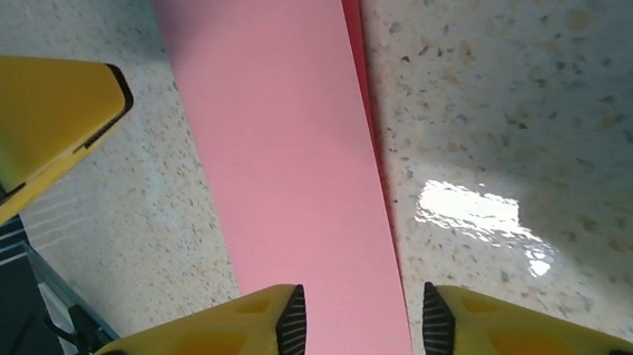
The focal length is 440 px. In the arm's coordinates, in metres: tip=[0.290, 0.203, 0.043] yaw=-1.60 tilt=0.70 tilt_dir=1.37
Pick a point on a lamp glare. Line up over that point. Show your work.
Lamp glare: at (479, 211)
Spot straight below the gripper: (446, 236)
Error right in the picture: about 0.009 m
Error up in the picture: about 0.010 m
Picture right, in the arm's axes = (cos(yaw), sin(yaw)) = (cos(-1.60), sin(-1.60)) = (-0.029, -1.000)
Picture up, in the arm's axes = (-sin(yaw), cos(yaw)) = (1.000, -0.029)
Move = error right * picture right + error up * picture up = 0.009 * (-0.029, -1.000) + 0.010 * (1.000, -0.029) = (0.010, -0.009) m
New position = tip + move = (0.290, 0.203) + (0.010, -0.009) = (0.300, 0.194) m
Distance to move = sqrt(0.010^2 + (-0.009)^2) = 0.013 m
Lined up before the move (within 0.02 m)? 0.013 < 0.02, so yes
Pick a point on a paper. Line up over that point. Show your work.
Paper: at (280, 118)
Spot straight below the gripper: (446, 236)
Error right in the picture: about -0.065 m
Error up in the picture: about 0.022 m
Picture right, in the arm's axes = (cos(yaw), sin(yaw)) = (cos(-1.60), sin(-1.60)) = (-0.029, -1.000)
Picture up, in the arm's axes = (-sin(yaw), cos(yaw)) = (1.000, -0.029)
Move = error right * picture right + error up * picture up = -0.065 * (-0.029, -1.000) + 0.022 * (1.000, -0.029) = (0.024, 0.064) m
New position = tip + move = (0.290, 0.203) + (0.024, 0.064) = (0.314, 0.267) m
Distance to move = sqrt(0.024^2 + 0.064^2) = 0.068 m
Lined up before the move (within 0.02 m)? 0.068 >= 0.02, so no
